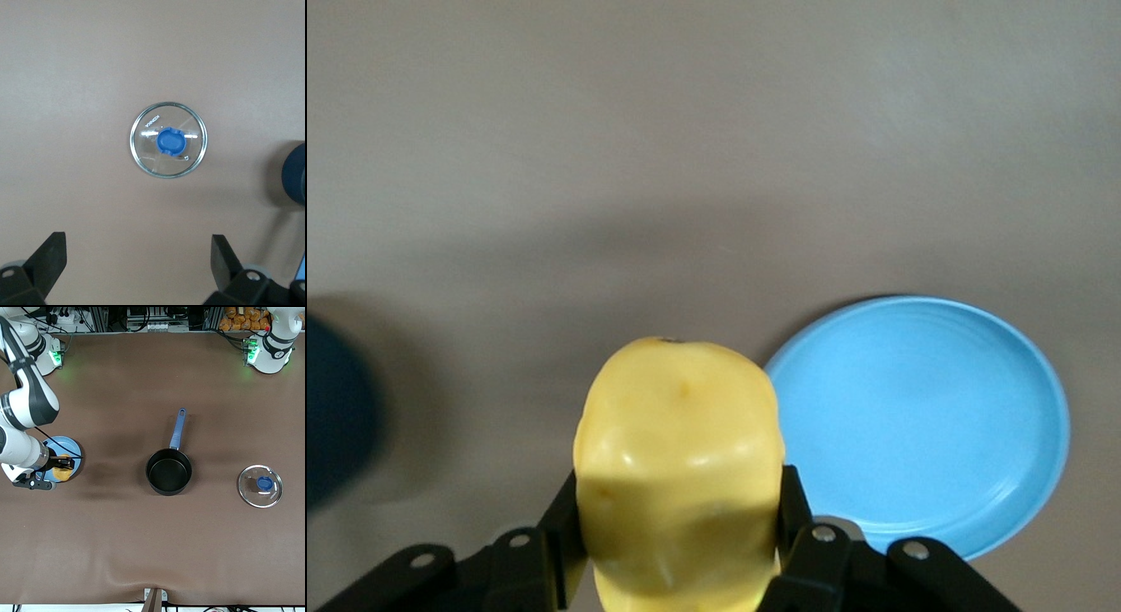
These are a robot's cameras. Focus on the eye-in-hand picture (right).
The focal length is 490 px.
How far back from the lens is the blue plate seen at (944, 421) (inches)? 12.6 inches
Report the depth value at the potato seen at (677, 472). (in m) 0.128 meters
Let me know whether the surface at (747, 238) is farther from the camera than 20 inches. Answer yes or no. no
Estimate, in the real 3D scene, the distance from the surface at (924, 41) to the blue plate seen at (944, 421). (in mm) 228 millimeters
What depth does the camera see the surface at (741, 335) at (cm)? 32.5 centimeters
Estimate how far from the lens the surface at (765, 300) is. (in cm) 31.7 centimeters
